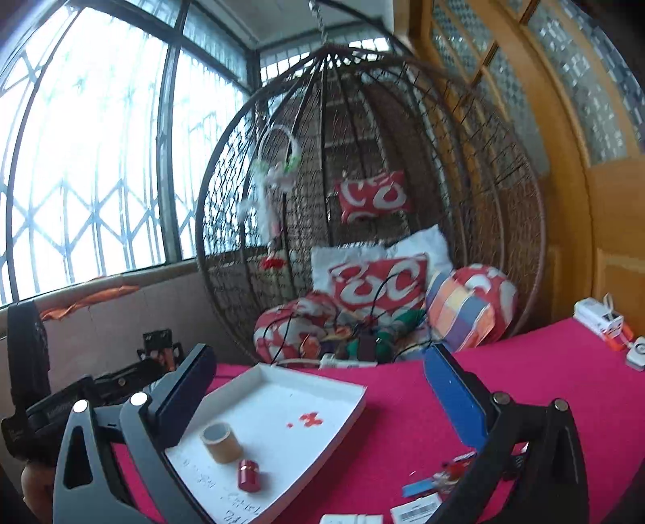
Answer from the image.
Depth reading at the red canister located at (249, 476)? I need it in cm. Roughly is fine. 22 centimetres
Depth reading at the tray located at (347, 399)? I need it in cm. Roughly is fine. 38 centimetres
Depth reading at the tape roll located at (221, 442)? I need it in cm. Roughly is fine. 26 centimetres
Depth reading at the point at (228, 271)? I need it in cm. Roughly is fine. 74 centimetres
